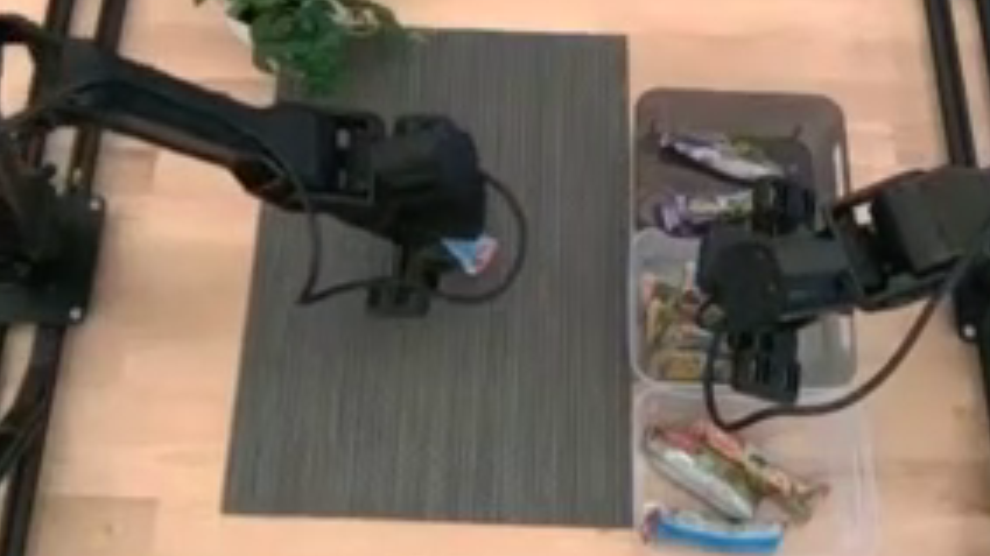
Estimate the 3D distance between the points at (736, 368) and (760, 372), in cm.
1.9
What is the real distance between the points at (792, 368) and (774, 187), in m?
0.146
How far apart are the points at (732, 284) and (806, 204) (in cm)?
16.1
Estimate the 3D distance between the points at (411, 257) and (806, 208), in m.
0.342
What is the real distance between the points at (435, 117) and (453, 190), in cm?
15.4
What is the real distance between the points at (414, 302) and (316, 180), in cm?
18.2
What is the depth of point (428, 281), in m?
0.963
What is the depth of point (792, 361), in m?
0.872
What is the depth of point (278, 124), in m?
0.819
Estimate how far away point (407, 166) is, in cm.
85.6
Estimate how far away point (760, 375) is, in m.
0.856
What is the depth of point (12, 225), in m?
0.892
